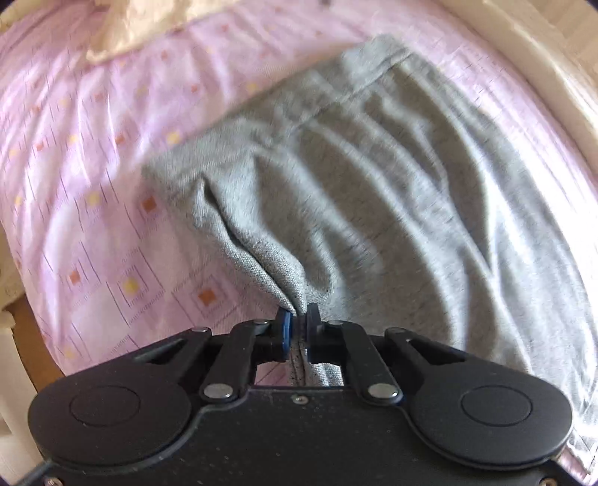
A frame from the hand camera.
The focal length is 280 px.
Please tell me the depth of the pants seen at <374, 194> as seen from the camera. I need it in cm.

18.4cm.

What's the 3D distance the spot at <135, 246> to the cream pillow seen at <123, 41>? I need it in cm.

25.8cm.

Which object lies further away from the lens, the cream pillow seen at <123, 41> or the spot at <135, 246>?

The cream pillow seen at <123, 41>.

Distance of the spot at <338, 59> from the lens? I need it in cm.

22.7cm.

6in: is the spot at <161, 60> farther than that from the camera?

Yes.

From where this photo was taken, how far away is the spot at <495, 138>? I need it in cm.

23.8cm.

